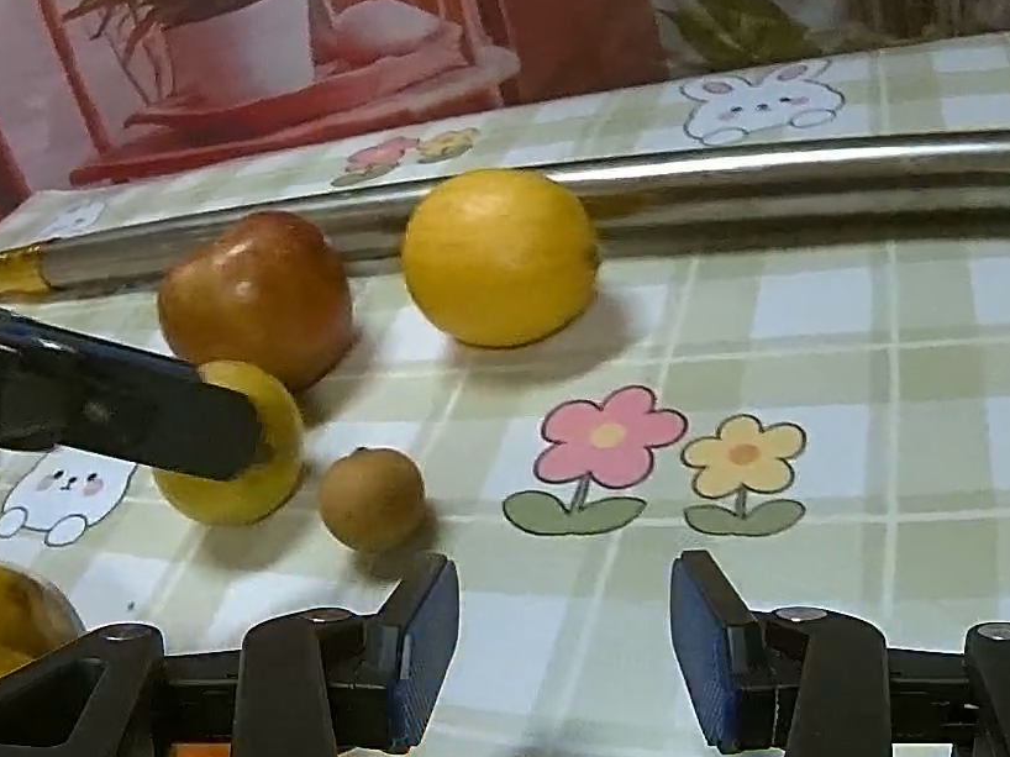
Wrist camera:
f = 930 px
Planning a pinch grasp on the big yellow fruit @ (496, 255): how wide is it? 6.0 centimeters
